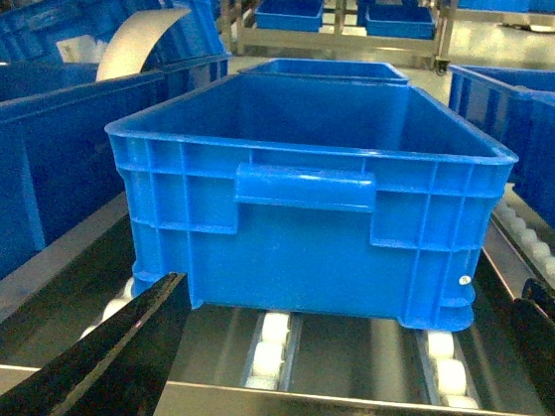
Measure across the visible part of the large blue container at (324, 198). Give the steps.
Actual size ≈ 29.4 cm
Edges: (124, 179), (489, 214)
Apparent size = sqrt((489 - 124)^2 + (214 - 179)^2) = 367 px
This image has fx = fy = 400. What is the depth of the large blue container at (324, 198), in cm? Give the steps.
Depth = focal length * actual size / apparent size = 400 * 29.4 / 367 = 32.0 cm
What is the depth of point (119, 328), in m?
0.077
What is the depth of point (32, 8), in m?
0.712
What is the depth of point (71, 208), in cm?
47.1
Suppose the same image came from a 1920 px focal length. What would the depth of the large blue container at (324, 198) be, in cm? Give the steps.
Depth = focal length * actual size / apparent size = 1920 * 29.4 / 367 = 153.8 cm
